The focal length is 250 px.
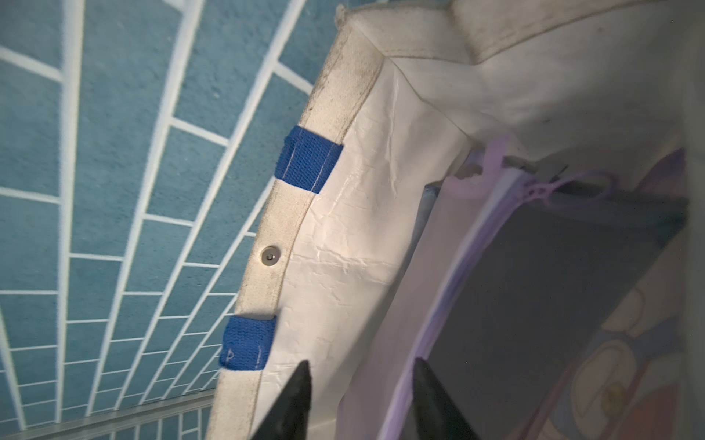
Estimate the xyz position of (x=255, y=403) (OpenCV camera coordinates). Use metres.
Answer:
(-0.075, 0.125, 0.187)

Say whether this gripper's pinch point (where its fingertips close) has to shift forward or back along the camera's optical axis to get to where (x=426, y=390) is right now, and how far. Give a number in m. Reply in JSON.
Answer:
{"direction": "back", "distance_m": 0.020}

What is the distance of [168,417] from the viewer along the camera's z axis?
22.63 inches

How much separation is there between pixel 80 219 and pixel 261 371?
17.1cm

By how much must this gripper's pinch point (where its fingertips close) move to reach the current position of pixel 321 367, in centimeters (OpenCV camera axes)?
(-3.0, 6.4, 12.1)

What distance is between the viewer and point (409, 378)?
0.180 metres

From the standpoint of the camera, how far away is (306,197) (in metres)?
0.179

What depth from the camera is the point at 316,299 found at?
0.213 meters

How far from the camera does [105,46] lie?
0.122m

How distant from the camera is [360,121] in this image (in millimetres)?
158

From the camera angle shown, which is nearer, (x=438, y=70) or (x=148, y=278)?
(x=438, y=70)

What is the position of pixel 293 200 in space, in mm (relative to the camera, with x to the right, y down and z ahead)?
(-44, -18, 178)

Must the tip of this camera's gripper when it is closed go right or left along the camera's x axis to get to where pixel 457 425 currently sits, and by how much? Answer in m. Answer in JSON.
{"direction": "right", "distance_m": 0.026}

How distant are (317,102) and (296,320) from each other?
0.155m

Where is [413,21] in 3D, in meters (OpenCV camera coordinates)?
(0.024, -0.080, 0.102)

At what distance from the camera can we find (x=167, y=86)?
0.466 ft

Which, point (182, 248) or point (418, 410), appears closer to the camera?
point (418, 410)

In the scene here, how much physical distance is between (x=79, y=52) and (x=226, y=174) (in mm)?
92

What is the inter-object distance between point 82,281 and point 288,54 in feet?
0.876

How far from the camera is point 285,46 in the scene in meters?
0.147

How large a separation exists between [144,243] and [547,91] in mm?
304

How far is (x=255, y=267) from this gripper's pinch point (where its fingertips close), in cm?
12.2

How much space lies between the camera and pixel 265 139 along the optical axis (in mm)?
186

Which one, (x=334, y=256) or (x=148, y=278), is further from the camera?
(x=148, y=278)

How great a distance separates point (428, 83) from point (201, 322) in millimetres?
405

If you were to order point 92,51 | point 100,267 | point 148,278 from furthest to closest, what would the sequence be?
point 148,278
point 100,267
point 92,51

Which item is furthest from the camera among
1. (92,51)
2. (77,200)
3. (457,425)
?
(77,200)
